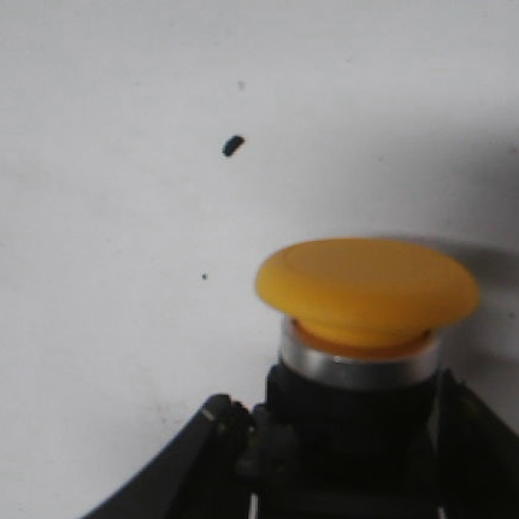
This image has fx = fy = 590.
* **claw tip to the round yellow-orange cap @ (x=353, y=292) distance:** 4 cm
